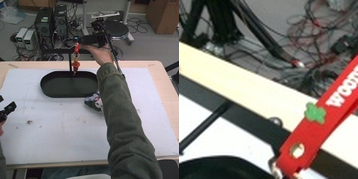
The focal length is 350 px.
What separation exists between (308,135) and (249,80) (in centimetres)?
33.7

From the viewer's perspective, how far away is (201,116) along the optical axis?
18.27 inches

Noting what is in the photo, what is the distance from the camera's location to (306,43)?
1493 millimetres

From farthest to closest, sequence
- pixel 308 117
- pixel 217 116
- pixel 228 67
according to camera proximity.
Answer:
pixel 228 67 > pixel 217 116 > pixel 308 117

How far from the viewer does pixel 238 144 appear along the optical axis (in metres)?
0.424

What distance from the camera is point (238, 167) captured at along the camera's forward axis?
381mm

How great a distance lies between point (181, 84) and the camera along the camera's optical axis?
0.495 meters

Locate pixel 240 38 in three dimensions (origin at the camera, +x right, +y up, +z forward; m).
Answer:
(-0.128, 0.228, 1.534)

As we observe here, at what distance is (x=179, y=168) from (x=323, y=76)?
99.0 centimetres

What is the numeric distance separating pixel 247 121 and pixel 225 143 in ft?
0.128

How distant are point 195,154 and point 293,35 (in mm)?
1174

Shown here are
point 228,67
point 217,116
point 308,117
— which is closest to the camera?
point 308,117

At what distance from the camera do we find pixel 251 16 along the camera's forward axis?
1.349m

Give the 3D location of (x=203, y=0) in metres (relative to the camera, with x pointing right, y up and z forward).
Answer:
(-0.257, 0.351, 1.339)

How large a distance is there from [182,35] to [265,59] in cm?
35.6

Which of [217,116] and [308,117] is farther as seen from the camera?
[217,116]

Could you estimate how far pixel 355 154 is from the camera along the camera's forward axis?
1.333 feet

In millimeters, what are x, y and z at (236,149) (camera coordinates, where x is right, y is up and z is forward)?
(-38, -72, 420)

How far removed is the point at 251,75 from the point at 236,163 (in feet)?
0.574

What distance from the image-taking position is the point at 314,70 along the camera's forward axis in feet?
4.390

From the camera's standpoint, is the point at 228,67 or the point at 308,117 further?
the point at 228,67

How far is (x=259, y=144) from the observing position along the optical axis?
1.372 feet
